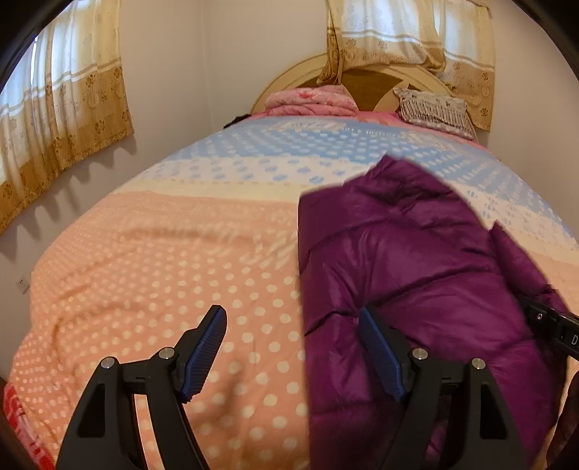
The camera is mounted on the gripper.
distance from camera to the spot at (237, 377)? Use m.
0.149 m

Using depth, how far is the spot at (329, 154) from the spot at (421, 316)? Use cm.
50.3 cm

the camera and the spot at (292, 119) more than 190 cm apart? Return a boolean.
false

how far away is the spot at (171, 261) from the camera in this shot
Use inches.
9.9 in

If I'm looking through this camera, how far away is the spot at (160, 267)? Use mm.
244 mm

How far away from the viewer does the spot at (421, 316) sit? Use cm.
10.0 cm

